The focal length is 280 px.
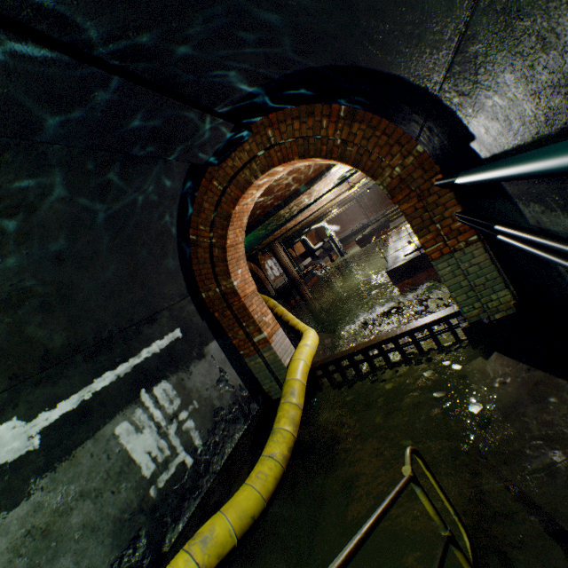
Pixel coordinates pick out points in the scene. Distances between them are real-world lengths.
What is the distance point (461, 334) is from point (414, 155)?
10.0ft

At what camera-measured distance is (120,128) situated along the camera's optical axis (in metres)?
2.70

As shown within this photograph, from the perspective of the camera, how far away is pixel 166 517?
3.47 m

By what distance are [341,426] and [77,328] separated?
12.6 ft

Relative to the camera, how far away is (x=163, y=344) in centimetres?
448

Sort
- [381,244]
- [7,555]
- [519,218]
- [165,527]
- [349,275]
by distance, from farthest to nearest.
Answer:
[349,275], [381,244], [165,527], [7,555], [519,218]

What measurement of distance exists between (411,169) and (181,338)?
4334mm

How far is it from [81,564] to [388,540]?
2973 millimetres

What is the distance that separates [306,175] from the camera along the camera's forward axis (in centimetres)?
891

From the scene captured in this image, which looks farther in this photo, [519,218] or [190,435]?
[190,435]

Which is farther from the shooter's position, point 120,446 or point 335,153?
point 335,153

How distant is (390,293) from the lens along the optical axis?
26.5 metres

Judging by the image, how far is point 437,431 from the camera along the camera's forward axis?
3570 mm

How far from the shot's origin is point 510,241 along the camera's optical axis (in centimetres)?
210

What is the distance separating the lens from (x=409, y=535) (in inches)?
106

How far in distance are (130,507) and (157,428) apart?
2.80 feet

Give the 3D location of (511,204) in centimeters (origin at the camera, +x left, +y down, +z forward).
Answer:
(-165, -58, 206)

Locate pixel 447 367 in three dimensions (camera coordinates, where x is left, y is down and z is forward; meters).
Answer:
(-2.50, 1.28, 4.33)

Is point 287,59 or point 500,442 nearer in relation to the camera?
point 287,59

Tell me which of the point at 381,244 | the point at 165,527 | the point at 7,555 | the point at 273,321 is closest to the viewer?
the point at 7,555

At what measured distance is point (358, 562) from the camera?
9.03 feet

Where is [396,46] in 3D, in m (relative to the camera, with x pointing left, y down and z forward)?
(-0.66, -1.40, 1.67)

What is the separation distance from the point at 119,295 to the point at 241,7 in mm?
3565
